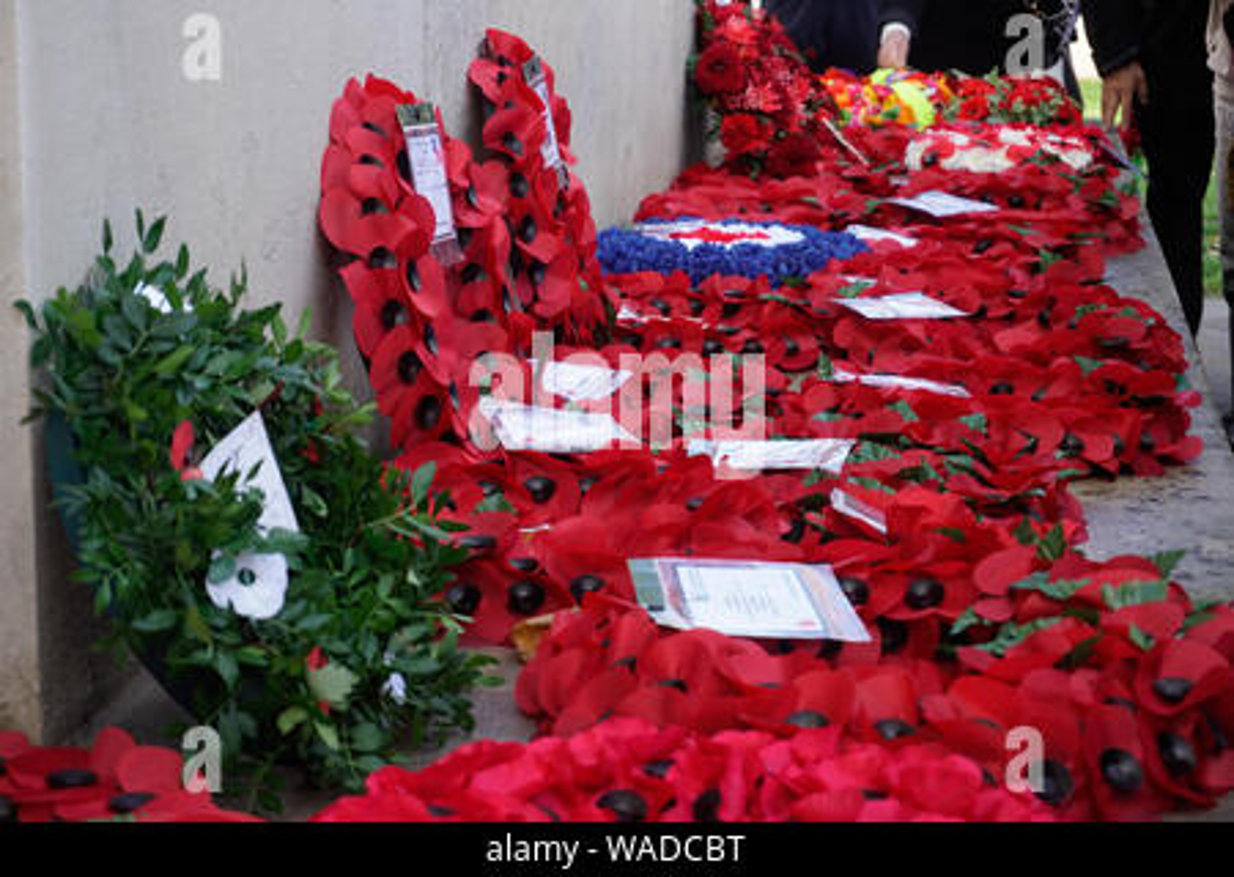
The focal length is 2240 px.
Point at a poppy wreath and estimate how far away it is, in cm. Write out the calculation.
Position in the image: (689, 779)
Edges: (316, 818), (1046, 807)
Size in the image = √((1046 - 316)² + (818 - 807)²) = 730 px
Real size ≈ 49.2 cm
Depth = focal length · real size / size in the image = 2240 · 49.2 / 730 = 151.0 cm
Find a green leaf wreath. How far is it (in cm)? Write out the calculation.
Position in the image: (193, 527)
Edges: (89, 275), (396, 757)
Size in the image = √((396 - 89)² + (757 - 275)²) = 571 px
Real size ≈ 41.0 cm
Depth = focal length · real size / size in the image = 2240 · 41.0 / 571 = 160.8 cm
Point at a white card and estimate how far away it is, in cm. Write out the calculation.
Position in the image: (747, 598)
Edges: (637, 585), (859, 618)
Size in the image = √((859 - 637)² + (618 - 585)²) = 224 px
Real size ≈ 17.8 cm
Depth = focal length · real size / size in the image = 2240 · 17.8 / 224 = 178.0 cm
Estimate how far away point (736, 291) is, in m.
2.662
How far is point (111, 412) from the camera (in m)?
1.589
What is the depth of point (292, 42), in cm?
194.1
